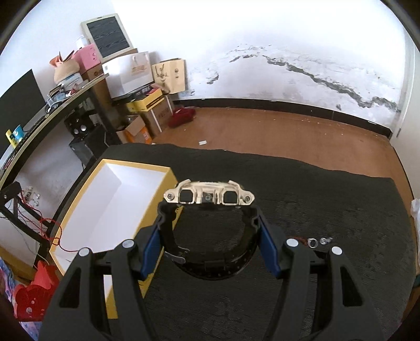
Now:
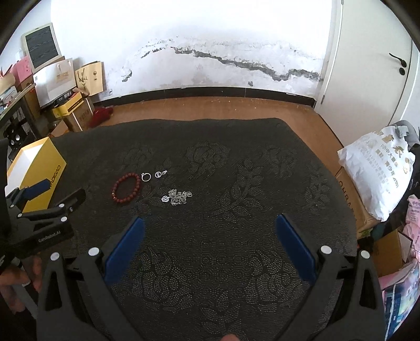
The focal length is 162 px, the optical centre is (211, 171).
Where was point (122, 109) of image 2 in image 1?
[205, 112]
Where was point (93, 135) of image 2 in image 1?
[219, 164]
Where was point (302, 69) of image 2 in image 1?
[384, 98]
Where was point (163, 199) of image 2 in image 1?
hidden
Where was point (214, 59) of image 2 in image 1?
[306, 76]
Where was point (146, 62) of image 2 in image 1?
[235, 67]
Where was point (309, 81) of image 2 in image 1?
[388, 111]
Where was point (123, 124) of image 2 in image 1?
[262, 160]
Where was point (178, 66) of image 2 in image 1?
[270, 77]
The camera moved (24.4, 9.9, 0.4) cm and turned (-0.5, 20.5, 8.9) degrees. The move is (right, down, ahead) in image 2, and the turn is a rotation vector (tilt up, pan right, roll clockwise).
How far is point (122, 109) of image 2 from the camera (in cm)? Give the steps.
Match in image 1: (205, 112)
Lens distortion: too large to triangulate
Depth ≈ 139.4 cm
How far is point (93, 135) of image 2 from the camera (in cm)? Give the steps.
Match in image 1: (219, 164)
Lens distortion: too large to triangulate
Depth ≈ 40.4 cm
